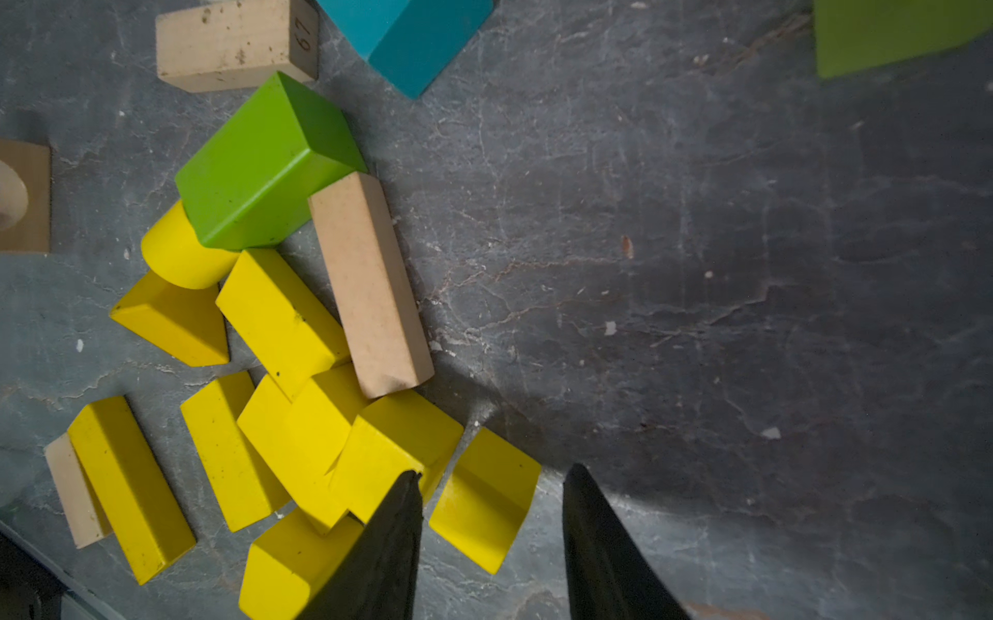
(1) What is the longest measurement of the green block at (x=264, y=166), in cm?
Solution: 6.8 cm
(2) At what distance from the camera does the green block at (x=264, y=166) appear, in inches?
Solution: 4.6 in
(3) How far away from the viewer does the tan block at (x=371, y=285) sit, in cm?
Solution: 12.6 cm
